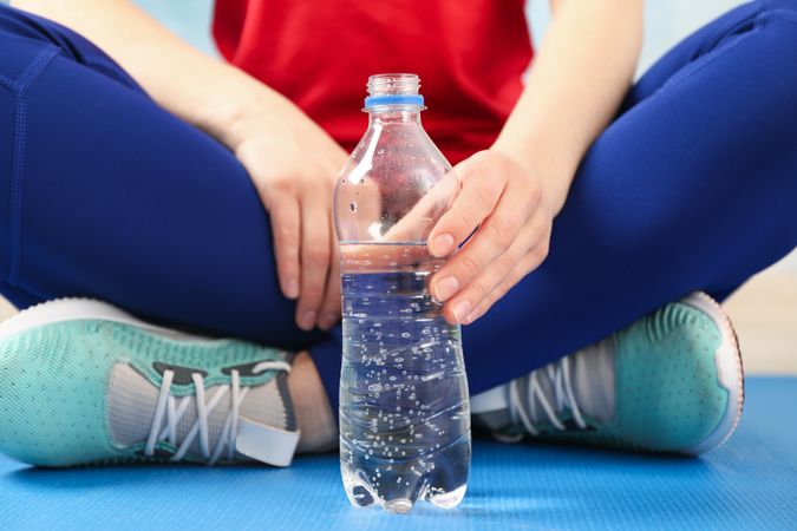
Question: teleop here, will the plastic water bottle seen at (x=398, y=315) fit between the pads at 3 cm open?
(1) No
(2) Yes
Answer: 1

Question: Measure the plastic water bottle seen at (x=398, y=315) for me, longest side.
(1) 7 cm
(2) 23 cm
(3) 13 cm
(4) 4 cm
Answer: 2

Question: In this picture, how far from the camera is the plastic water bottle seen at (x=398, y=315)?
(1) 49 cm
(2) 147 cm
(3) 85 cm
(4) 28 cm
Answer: 3

